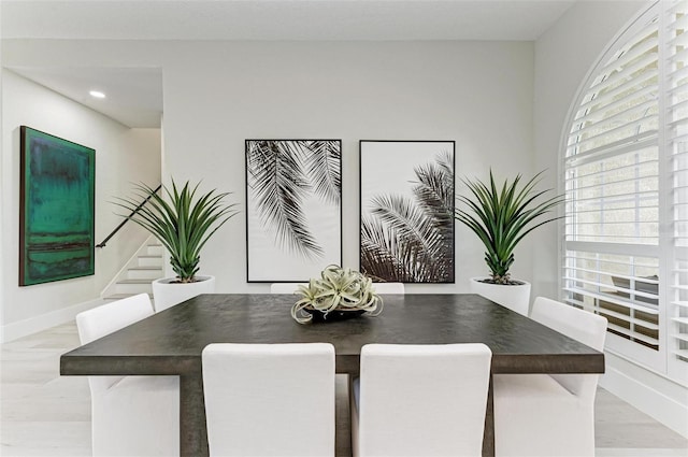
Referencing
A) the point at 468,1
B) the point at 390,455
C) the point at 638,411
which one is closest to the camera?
the point at 390,455

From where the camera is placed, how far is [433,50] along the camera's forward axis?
360 centimetres

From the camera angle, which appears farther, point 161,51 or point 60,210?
point 60,210

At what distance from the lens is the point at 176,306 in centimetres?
198

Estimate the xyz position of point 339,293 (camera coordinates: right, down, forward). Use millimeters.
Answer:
(-21, 280, 1666)

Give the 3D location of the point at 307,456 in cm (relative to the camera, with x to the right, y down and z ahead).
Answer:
(-11, 68, 115)

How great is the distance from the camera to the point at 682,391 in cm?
205

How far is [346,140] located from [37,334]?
365 cm

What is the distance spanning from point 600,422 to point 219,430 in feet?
7.01

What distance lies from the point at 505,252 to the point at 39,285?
4578 millimetres

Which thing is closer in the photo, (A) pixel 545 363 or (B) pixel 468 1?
(A) pixel 545 363

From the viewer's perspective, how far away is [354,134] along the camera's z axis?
3.59m

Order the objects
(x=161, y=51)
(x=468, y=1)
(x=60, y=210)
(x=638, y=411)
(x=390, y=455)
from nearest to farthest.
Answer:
(x=390, y=455)
(x=638, y=411)
(x=468, y=1)
(x=161, y=51)
(x=60, y=210)

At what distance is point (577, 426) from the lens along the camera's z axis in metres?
1.40

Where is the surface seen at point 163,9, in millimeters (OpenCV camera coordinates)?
(-1436, -1748, 3055)

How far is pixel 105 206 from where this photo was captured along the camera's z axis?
202 inches

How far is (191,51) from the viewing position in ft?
11.7

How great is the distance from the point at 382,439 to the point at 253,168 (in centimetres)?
285

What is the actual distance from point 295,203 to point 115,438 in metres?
2.40

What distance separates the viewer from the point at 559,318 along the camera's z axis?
1728 mm

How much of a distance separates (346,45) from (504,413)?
3277 mm

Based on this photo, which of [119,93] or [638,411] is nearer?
[638,411]

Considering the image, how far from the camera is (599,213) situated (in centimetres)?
276
